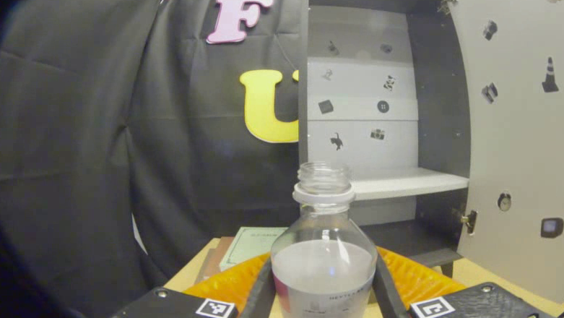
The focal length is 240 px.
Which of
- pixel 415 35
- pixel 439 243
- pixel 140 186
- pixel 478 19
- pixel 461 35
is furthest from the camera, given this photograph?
pixel 140 186

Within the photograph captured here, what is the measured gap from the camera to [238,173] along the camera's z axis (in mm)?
900

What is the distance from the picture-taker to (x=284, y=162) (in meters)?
0.886

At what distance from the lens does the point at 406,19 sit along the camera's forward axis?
0.602 m

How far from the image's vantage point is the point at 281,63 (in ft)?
2.966

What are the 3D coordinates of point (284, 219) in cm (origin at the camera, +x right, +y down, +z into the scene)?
(0.5, 27.7, 90.5)

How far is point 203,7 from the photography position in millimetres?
914

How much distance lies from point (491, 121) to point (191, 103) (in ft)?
3.301

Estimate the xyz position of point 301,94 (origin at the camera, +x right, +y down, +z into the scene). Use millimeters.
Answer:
(32, -126, 381)

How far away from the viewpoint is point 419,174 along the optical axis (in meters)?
0.517

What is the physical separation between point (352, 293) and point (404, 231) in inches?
23.03

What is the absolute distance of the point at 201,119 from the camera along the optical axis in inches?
35.34

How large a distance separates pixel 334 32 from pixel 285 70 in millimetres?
308

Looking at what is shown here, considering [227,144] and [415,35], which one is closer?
[415,35]

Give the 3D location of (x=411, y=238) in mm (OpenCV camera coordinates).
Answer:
(338, 256, 520)

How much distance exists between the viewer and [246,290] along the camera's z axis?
0.343 ft

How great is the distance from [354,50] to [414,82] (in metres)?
0.240

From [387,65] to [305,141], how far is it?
498 millimetres

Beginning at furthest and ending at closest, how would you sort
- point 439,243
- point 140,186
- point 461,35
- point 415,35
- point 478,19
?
point 140,186, point 415,35, point 439,243, point 461,35, point 478,19

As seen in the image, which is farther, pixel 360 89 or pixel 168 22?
pixel 168 22

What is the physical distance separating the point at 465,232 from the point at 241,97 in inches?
35.80

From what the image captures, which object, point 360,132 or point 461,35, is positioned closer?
point 461,35

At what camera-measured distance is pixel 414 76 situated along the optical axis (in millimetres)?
633
